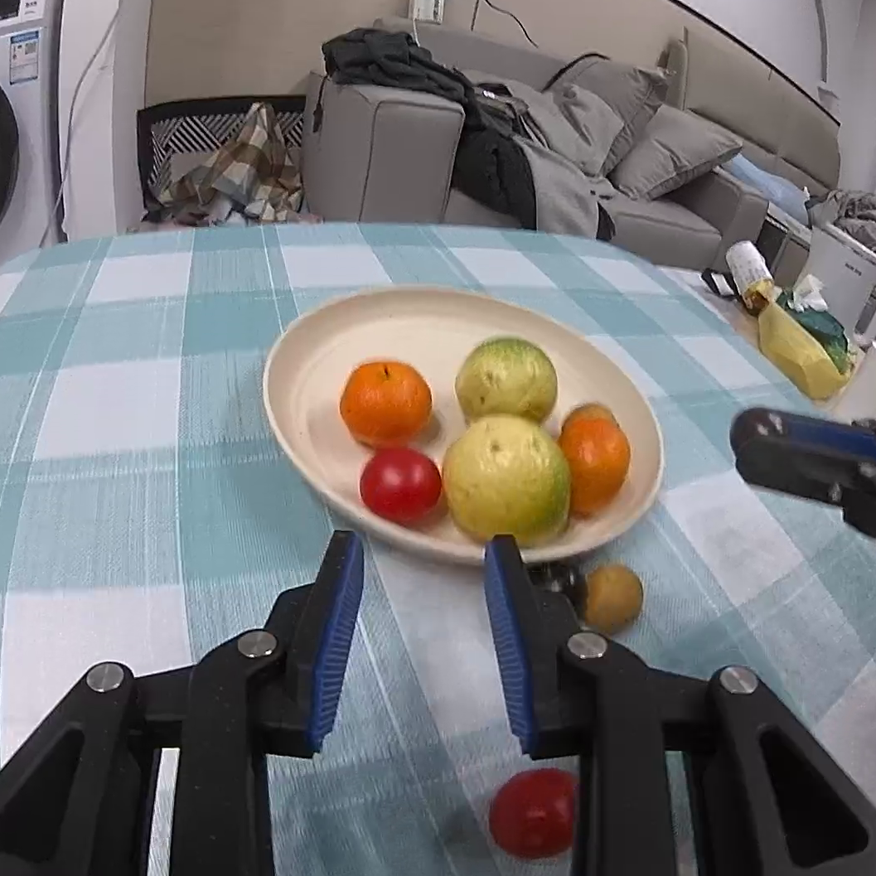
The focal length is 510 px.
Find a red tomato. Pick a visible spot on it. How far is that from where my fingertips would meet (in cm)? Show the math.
Where the fingertips would meet: at (424, 549), depth ≈ 13.1 cm
Red tomato: at (400, 485), depth ≈ 21.7 cm
Forward = object depth - fingertip depth = 21.7 - 13.1 = 8.6 cm
Right of the fingertips ≈ -1.0 cm
Down from the fingertips ≈ -0.6 cm
Straight-line distance = √(forward² + right² + down²) = √(8.6² + (-1.0)² + (-0.6)²) = 8.7 cm
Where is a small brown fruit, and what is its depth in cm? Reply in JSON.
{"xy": [614, 598], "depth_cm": 19.7}
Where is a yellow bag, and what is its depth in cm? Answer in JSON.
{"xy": [800, 352], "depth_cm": 65.1}
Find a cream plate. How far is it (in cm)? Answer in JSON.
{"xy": [357, 327], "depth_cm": 33.6}
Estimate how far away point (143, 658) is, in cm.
15.7
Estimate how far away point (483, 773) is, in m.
0.15
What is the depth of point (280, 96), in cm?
157.0
